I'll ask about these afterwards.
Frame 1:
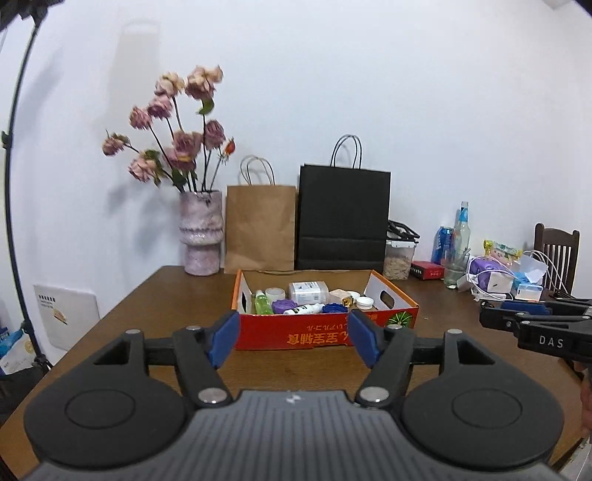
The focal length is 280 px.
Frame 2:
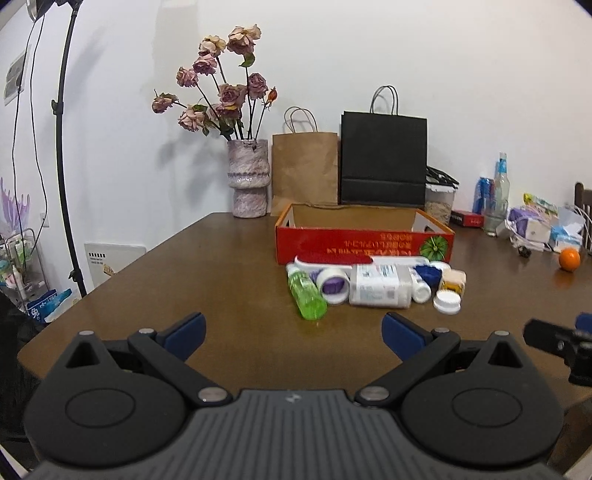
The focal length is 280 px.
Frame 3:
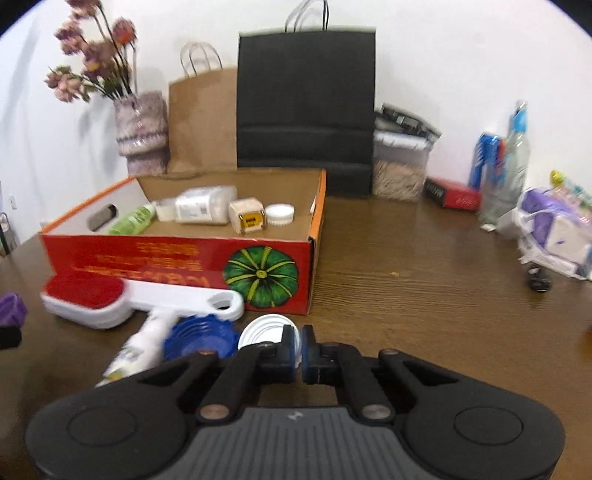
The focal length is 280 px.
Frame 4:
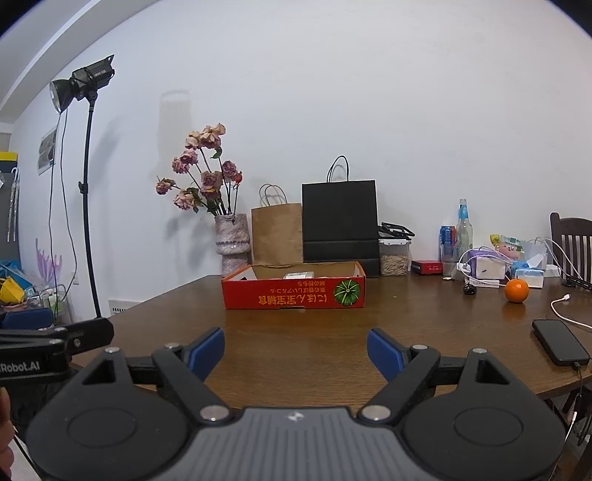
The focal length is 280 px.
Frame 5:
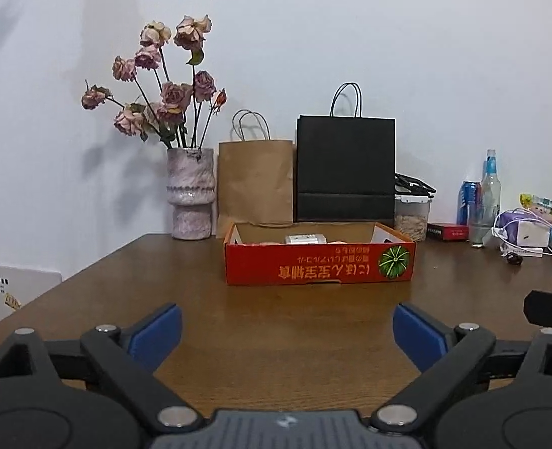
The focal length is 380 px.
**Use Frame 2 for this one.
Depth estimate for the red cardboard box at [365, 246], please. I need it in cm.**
46.4 centimetres, roughly.

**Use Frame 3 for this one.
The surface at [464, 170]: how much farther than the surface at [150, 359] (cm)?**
My estimate is 35.9 centimetres.

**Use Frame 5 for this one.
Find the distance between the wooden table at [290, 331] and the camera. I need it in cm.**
Somewhere near 44.9 centimetres.

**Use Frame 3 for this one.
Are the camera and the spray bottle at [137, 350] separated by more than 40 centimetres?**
no

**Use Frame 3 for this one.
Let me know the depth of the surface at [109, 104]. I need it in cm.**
It's 57.4 centimetres away.

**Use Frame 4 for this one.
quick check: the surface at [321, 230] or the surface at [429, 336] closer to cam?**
Should be the surface at [429, 336].

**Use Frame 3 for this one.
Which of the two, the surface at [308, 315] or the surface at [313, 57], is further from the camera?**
The surface at [313, 57] is deeper.

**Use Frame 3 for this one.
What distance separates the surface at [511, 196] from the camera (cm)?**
The surface at [511, 196] sits about 38.7 centimetres away.

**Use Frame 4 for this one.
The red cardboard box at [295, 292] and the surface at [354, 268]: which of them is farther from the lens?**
The surface at [354, 268] is deeper.

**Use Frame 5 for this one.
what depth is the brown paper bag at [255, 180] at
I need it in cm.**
That's 99.4 centimetres.

